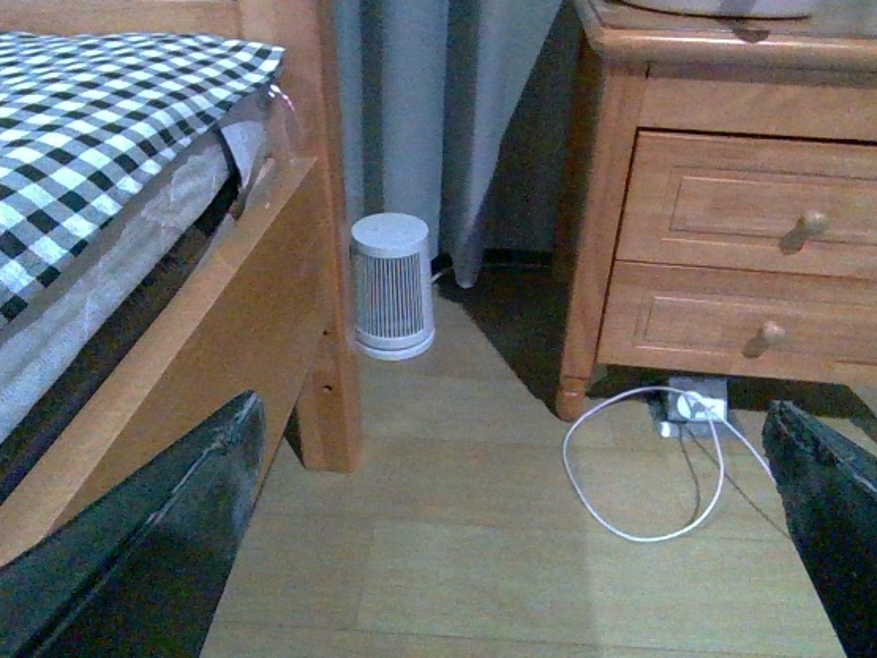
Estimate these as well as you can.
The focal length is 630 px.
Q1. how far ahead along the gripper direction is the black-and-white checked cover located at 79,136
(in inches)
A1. 7.9 in

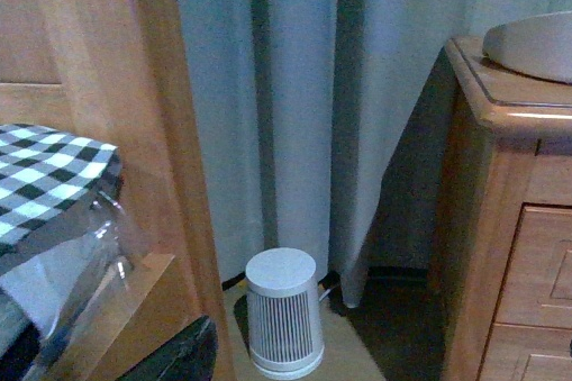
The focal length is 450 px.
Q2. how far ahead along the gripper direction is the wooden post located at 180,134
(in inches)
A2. 9.9 in

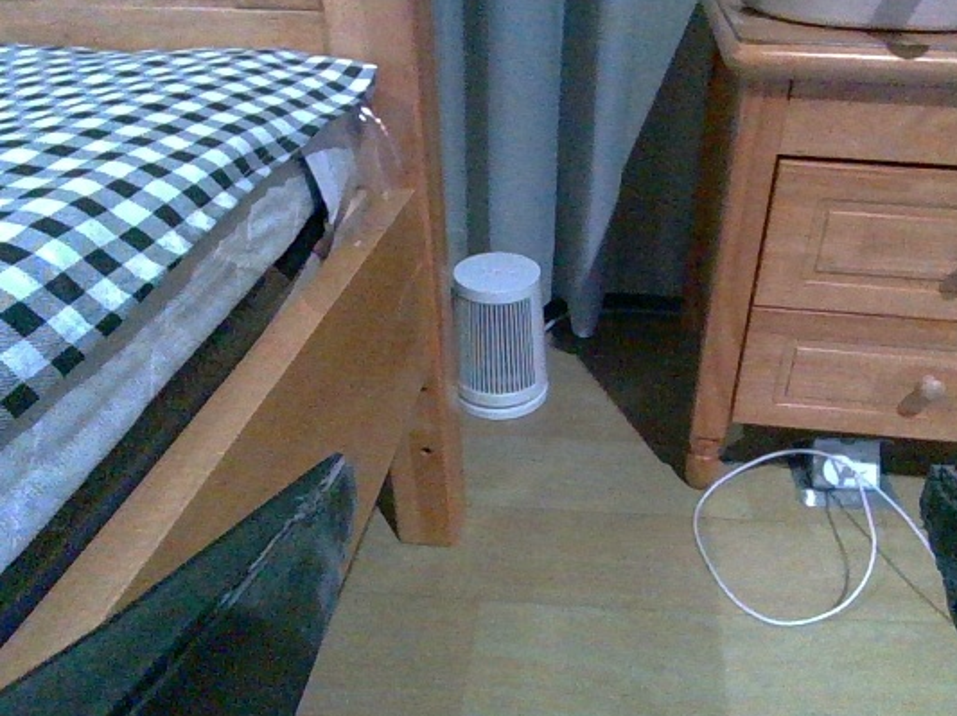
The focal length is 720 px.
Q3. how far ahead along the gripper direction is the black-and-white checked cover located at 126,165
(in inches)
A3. 8.0 in

